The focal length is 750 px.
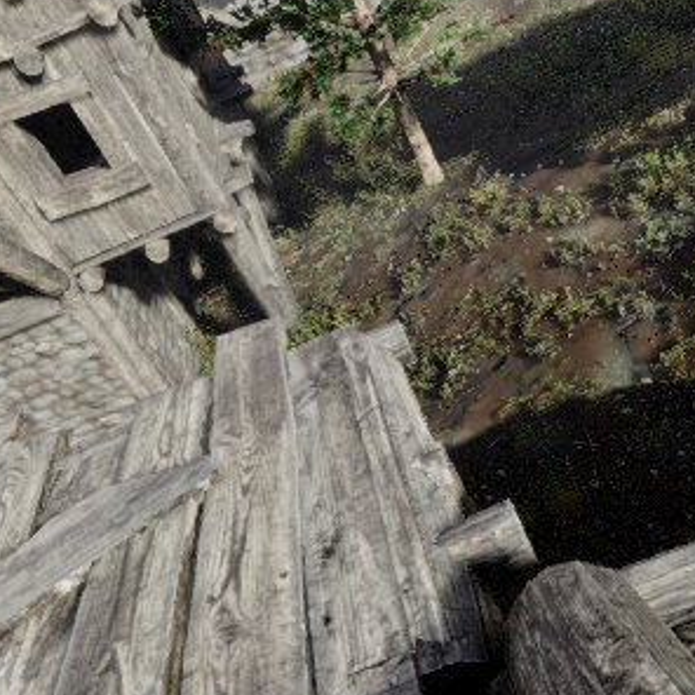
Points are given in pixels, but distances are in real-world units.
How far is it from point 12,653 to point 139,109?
731 cm

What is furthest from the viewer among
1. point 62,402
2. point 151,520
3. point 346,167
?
point 346,167

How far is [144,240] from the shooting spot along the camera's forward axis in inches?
393

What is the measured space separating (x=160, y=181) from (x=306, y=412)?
6600 mm

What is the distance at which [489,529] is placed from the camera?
282 cm

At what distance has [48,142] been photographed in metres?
11.4

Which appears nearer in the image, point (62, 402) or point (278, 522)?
point (278, 522)

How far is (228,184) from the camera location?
33.7ft

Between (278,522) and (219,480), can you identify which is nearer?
(278,522)

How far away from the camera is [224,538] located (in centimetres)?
329

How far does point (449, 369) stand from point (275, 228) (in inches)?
266

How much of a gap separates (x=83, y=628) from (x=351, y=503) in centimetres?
120

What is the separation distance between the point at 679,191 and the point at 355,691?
854 cm

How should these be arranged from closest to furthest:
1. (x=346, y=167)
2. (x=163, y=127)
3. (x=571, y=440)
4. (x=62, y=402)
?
1. (x=571, y=440)
2. (x=163, y=127)
3. (x=62, y=402)
4. (x=346, y=167)

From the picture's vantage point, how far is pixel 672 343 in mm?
7926

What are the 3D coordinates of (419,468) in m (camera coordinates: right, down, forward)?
(0.31, 0.53, 3.31)

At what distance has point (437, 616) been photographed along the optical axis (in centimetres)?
251

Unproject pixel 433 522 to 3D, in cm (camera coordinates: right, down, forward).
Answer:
(34, 69, 299)

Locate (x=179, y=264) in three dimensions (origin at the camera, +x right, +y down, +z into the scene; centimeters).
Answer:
(-338, -168, 1510)

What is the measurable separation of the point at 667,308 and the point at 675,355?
2.62 ft

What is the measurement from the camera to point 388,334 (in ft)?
14.7

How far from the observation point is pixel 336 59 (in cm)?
1084
